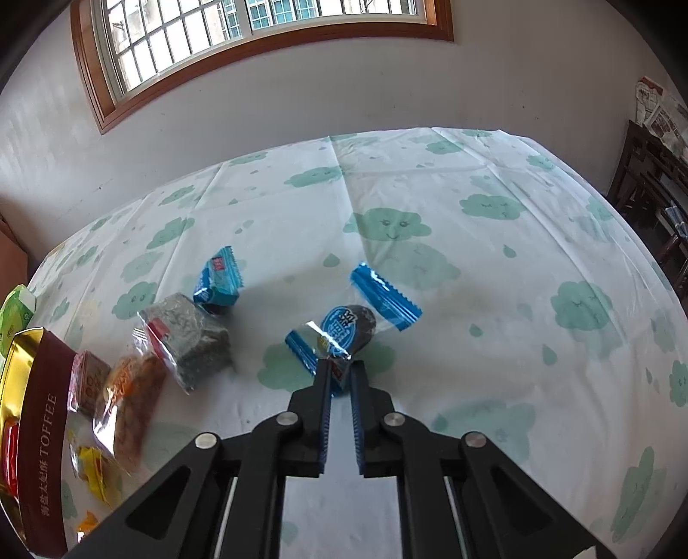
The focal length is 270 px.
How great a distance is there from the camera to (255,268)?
190 mm

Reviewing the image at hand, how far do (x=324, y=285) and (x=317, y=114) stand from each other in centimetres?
96.3

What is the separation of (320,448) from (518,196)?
28.2cm

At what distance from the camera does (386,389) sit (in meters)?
0.123

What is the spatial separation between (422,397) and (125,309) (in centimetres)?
25.3

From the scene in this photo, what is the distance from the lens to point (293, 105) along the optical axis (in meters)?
0.796

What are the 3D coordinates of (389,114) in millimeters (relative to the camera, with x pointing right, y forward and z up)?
(200, 850, 724)

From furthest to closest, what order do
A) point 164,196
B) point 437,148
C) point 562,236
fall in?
point 164,196 → point 437,148 → point 562,236

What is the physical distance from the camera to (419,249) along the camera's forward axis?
0.180 meters

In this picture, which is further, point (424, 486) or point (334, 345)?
point (334, 345)

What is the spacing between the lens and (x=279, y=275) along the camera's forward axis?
0.596ft

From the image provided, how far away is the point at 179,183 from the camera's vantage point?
0.360 metres

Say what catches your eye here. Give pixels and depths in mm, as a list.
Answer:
- dark round sweet (348, 327): 117 mm

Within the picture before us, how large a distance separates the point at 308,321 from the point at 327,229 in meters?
0.086

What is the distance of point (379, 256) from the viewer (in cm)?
18.0

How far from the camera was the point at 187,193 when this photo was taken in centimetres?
31.7

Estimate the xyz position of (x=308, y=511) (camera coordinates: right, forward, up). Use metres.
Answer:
(-0.014, 0.090, -0.097)

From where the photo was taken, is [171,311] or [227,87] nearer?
[171,311]
